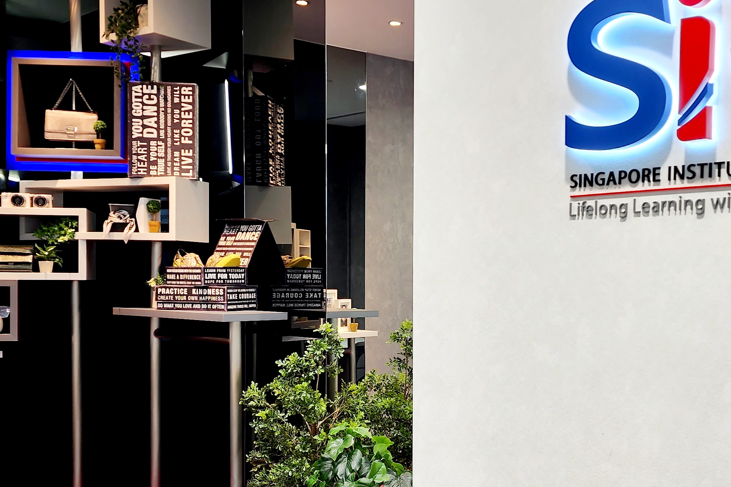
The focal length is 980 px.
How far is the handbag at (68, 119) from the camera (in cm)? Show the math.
Opposite edges: (71, 78), (71, 141)
Physical size ~ 30.0 cm
Size in pixels = 141 - 78 = 63 px
Distance from the camera = focal length * physical size / size in pixels = 980 * 30.0 / 63 = 466.7 cm
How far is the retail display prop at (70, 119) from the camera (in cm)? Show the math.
Opposite edges: (70, 78), (70, 141)
Physical size ~ 30.0 cm
Size in pixels = 141 - 78 = 63 px
Distance from the camera = focal length * physical size / size in pixels = 980 * 30.0 / 63 = 466.7 cm
